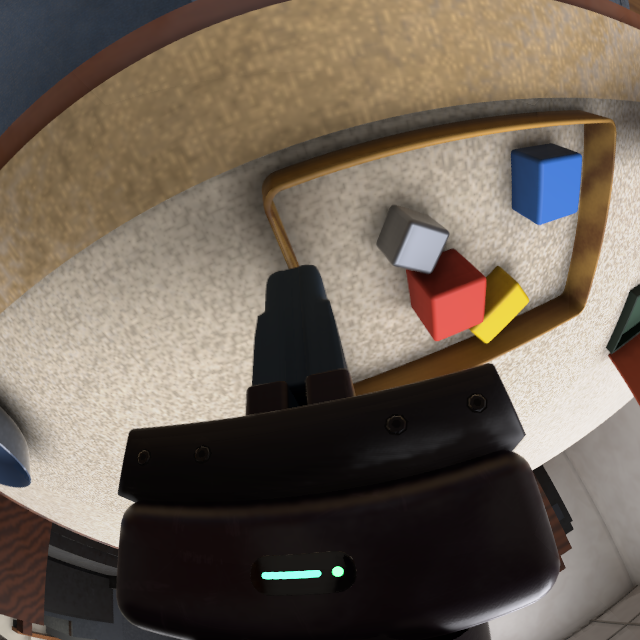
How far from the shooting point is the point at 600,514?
2586 millimetres

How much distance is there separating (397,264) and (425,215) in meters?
0.037

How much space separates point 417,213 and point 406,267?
1.29 inches

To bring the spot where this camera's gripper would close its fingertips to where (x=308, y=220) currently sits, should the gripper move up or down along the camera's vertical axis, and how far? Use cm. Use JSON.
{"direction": "up", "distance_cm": 4.6}

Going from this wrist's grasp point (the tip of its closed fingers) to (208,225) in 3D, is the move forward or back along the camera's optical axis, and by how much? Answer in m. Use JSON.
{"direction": "forward", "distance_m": 0.022}

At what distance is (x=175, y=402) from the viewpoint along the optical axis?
231 millimetres

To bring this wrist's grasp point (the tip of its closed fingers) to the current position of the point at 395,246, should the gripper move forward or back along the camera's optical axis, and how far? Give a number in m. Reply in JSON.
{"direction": "forward", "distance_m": 0.028}

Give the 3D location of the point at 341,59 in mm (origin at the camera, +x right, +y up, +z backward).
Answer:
(10, 118, -110)

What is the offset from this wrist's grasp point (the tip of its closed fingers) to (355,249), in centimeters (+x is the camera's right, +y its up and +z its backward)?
(2.8, 3.4, -4.9)

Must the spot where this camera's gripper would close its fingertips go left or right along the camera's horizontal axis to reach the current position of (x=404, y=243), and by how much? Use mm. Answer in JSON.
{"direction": "right", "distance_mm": 50}

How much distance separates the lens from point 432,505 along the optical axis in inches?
1.85

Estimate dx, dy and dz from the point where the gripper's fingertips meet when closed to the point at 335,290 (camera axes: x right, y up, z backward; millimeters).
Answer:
(17, 11, -65)

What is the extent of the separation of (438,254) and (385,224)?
0.034 meters

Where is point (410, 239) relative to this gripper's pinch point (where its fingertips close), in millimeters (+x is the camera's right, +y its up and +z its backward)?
(53, 34, -22)

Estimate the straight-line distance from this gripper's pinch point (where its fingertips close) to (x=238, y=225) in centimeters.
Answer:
6.1

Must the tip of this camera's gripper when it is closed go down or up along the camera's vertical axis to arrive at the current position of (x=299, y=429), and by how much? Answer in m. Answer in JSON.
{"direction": "down", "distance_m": 0.030}

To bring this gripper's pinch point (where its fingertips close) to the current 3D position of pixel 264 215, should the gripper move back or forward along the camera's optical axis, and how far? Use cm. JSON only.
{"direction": "forward", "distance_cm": 2.6}

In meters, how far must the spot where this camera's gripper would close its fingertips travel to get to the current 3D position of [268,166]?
0.071

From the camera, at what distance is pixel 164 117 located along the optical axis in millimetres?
111

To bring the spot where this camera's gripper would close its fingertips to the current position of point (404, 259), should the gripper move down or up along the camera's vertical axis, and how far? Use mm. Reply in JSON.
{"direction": "up", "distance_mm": 25}
